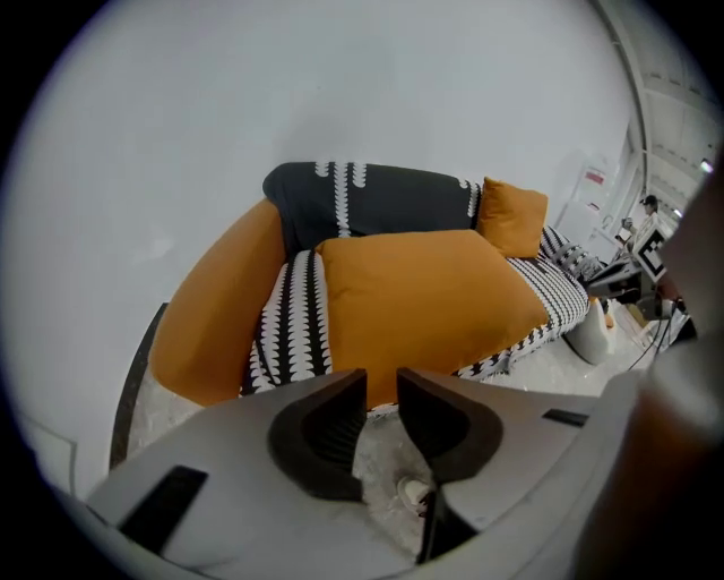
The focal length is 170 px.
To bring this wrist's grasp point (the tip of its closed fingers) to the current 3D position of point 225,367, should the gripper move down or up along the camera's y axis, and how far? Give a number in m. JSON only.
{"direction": "down", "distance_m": 0.069}

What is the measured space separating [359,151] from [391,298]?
56.0cm

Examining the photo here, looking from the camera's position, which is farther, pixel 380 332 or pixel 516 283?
pixel 516 283

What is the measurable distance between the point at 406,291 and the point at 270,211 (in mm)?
468

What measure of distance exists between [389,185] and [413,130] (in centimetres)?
23.9

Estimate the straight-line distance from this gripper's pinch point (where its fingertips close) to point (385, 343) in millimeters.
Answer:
124

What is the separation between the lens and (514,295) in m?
0.31

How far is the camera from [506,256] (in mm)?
663

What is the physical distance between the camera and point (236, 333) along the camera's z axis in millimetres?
240

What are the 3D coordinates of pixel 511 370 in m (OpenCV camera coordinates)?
(0.369, 0.228, 0.344)

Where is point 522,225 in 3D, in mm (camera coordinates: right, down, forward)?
(669, -260, 588)

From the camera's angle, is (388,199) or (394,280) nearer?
(394,280)

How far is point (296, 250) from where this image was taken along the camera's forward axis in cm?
58.2

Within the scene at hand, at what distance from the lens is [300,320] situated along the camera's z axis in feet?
1.14

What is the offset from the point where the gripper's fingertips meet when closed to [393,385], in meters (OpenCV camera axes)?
(0.021, 0.083, 0.098)

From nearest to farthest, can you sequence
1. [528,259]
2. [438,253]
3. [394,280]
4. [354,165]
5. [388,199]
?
[394,280] < [438,253] < [354,165] < [388,199] < [528,259]

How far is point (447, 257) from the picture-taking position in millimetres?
362

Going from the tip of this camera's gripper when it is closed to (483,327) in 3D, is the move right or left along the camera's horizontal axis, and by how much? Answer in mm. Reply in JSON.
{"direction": "right", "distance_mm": 187}

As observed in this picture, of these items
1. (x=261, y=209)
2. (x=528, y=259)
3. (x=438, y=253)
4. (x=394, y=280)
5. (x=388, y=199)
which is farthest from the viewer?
(x=528, y=259)

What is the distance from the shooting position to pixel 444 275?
317 mm

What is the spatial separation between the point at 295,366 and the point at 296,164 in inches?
23.37

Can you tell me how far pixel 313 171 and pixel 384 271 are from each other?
443 millimetres

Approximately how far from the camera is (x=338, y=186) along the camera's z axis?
1.709 ft

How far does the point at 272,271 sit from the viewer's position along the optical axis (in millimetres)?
434

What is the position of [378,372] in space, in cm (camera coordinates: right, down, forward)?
(0.9, 11.6, 21.1)

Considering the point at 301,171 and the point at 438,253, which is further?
the point at 301,171

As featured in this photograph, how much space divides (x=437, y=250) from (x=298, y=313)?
0.35 meters
